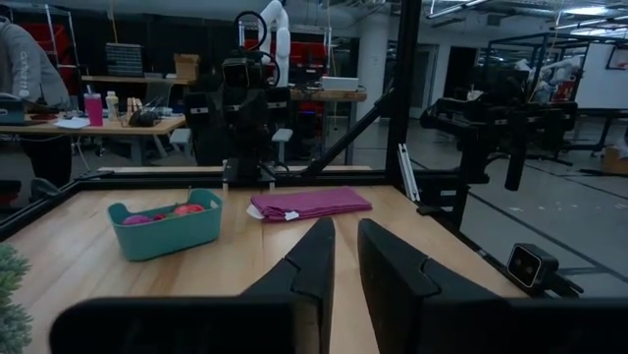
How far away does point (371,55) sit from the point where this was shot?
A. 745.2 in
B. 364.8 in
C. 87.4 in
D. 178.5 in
D

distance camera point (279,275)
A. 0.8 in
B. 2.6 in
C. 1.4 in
B

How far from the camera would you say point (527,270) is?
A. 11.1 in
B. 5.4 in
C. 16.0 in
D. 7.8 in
C

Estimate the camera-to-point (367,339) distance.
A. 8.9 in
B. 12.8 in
B

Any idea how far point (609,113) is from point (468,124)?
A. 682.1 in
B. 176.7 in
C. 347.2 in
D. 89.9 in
B

